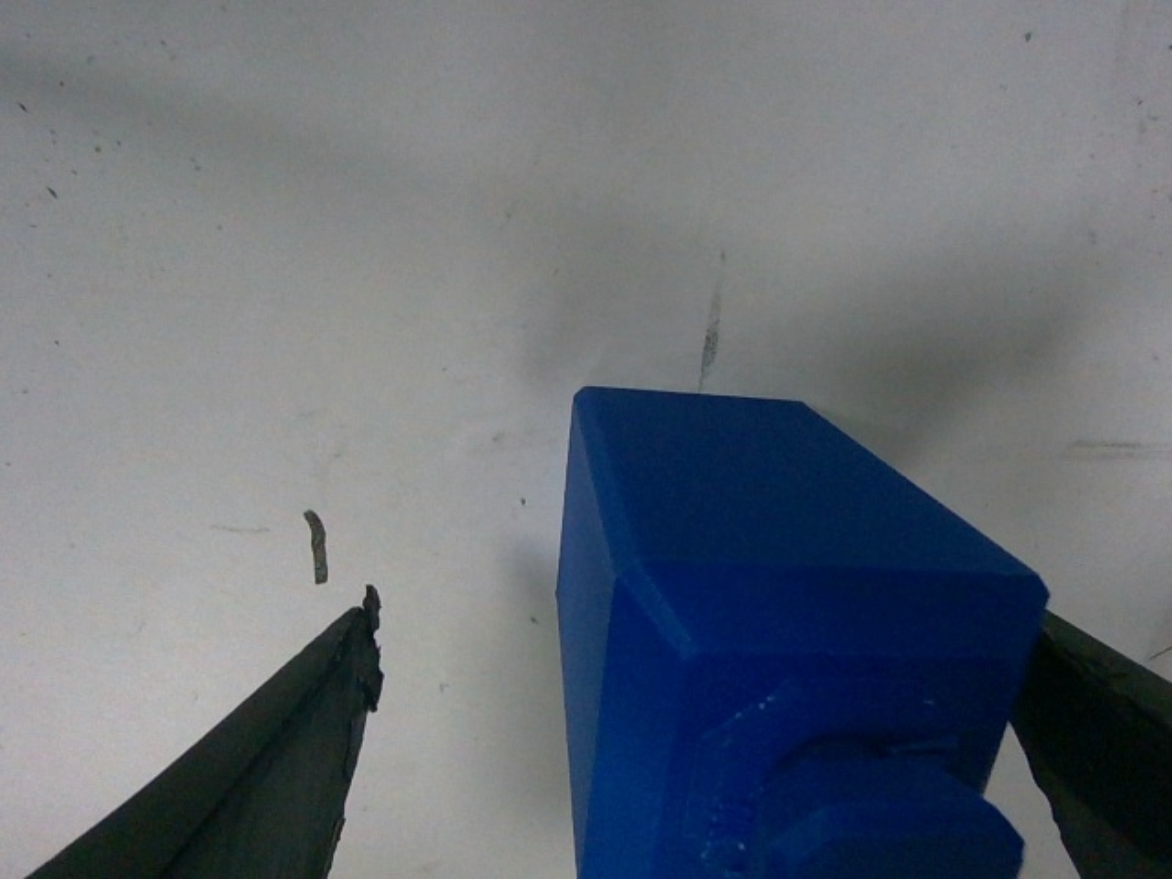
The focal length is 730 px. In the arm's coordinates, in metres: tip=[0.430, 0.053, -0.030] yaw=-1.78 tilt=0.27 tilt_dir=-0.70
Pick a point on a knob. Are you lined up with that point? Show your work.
Knob: at (881, 826)
Going straight down, the gripper lands at: (643, 611)
Offset right in the image ≈ 0.013 m
Offset up in the image ≈ 0.001 m
Image right, in the arm's axes = (cos(yaw), sin(yaw)) = (cos(-1.78), sin(-1.78)) = (-0.208, -0.978)
Image up, in the arm's axes = (-sin(yaw), cos(yaw)) = (0.978, -0.208)
Move = offset right × image right + offset up × image up = 0.013 × (-0.208, -0.978) + 0.001 × (0.978, -0.208) = (-0.002, -0.013) m
New position = tip + move = (0.430, 0.053) + (-0.002, -0.013) = (0.428, 0.040) m
Length of the move = √((-0.002)² + (-0.013)²) = 0.013 m
Lined up (within 0.02 m)? 0.013 < 0.02, so yes
